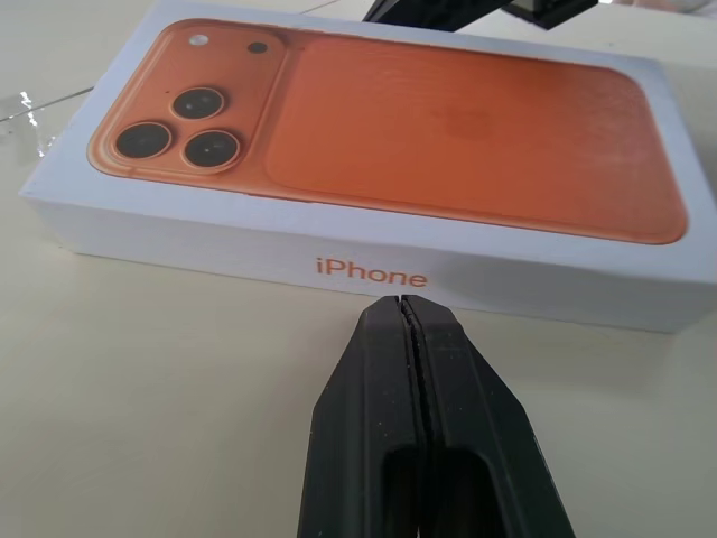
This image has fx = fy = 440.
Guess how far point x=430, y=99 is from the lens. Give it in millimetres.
122mm.
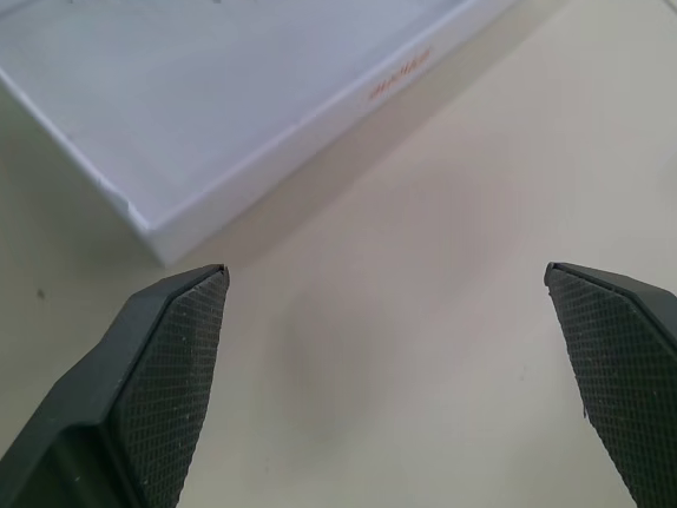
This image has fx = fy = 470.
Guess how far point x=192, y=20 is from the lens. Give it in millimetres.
170mm.
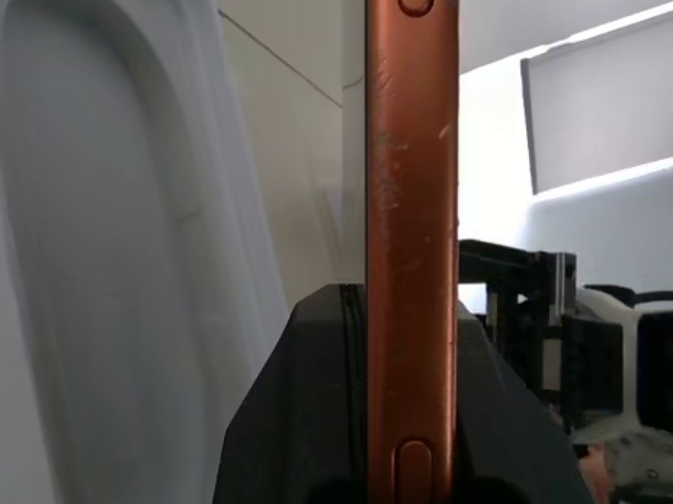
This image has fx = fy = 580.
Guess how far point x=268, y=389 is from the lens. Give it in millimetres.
69mm.
